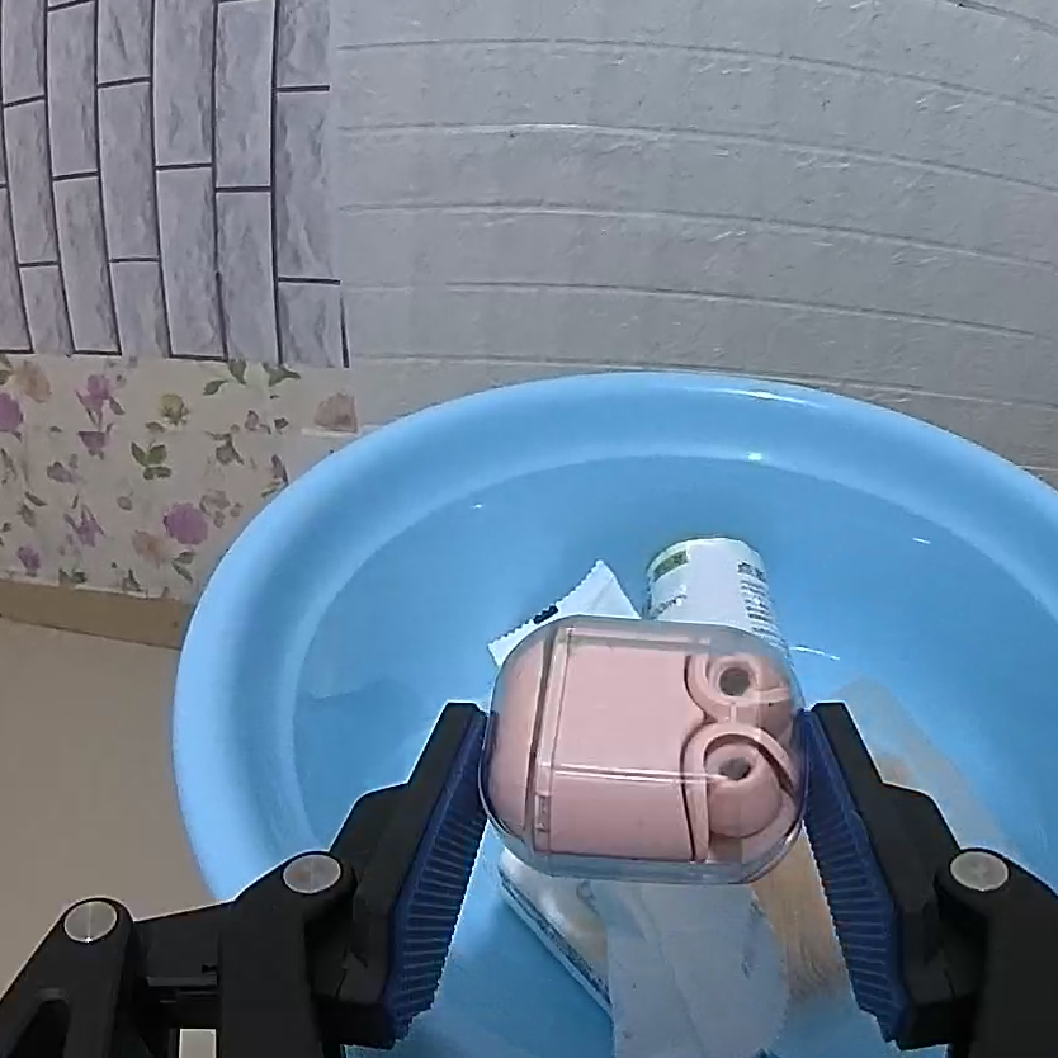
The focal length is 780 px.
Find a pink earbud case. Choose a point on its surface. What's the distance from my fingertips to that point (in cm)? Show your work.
Where the fingertips would meet: at (644, 726), depth ≈ 13.1 cm
Pink earbud case: at (643, 746), depth ≈ 10.4 cm
Forward = object depth - fingertip depth = 10.4 - 13.1 = -2.7 cm
Right of the fingertips ≈ 0.0 cm
Down from the fingertips ≈ -0.4 cm
Total distance = √(forward² + right² + down²) = √((-2.7)² + 0.0² + (-0.4)²) = 2.7 cm
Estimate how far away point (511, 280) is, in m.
0.698
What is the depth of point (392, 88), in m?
0.587
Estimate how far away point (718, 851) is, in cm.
10.2
